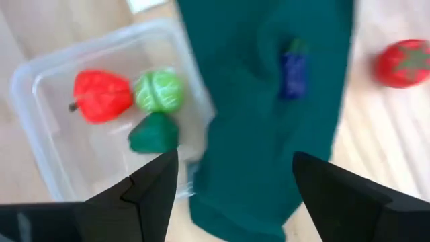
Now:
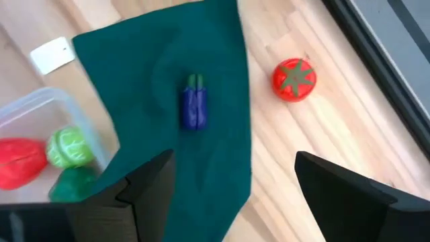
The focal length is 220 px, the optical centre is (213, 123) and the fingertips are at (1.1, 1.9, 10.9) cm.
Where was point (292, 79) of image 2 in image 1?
[412, 61]
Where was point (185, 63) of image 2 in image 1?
[290, 26]
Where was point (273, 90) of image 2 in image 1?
[375, 72]
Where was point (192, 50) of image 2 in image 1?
[300, 13]
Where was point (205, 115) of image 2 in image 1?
[303, 85]
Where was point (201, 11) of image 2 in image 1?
out of view
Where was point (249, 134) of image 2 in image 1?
[337, 114]
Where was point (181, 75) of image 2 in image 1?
[284, 38]
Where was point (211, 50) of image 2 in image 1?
[317, 18]
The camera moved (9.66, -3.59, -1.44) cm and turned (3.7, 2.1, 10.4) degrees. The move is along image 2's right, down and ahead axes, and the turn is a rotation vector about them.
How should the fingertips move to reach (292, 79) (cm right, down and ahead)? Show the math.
Match in image 1: (412, 61)
Lens distortion: small
Without the rotation = (412, 61) rotated by (-3.7, -2.1, -10.4) degrees = (382, 45)
Shift in x = 382 − 292 = 90 px
Pixels from centre = 382 − 213 = 169 px
Depth = (focal length × move right − pixels from centre × move ahead) / shift = (220 × 9.66 − 169 × (-1.44)) / 90 = (2125.2 − (-243.36)) / 90 = 2368.56 / 90 = 26.3 cm
Right of the camera ≈ 9.6 cm
Down from the camera ≈ -5.3 cm
From the fingertips = (right, down, depth) − fingertips = (9.6, -5.3, 26.3) − (1.1, 1.9, 10.9) = (8.5, -7.2, 15.4) cm
If I closed now, would that point be between the fingertips? no
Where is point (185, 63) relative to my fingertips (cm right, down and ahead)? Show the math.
Match in image 1: (290, 26)
Lens distortion: small
Without the rotation = (290, 26) rotated by (-3.7, -2.1, -10.4) degrees = (262, 32)
Shift in x = 262 − 185 = 77 px
Pixels from centre = 262 − 213 = 49 px
Depth = (focal length × move right − pixels from centre × move ahead) / shift = (220 × 9.66 − 49 × (-1.44)) / 77 = (2125.2 − (-70.56)) / 77 = 2195.76 / 77 = 28.5 cm
Right of the camera = (x − centre x) × depth / focal length = (185 − 213) × 28.5 / 220 = -3.6 cm
Down from the camera = (y − centre y) × depth / focal length = (63 − 123) × 28.5 / 220 = -7.8 cm
From the fingertips = (right, down, depth) − fingertips = (-3.6, -7.8, 28.5) − (1.1, 1.9, 10.9) = (-4.7, -9.7, 17.6) cm
If I closed now, would that point be between the fingertips? no
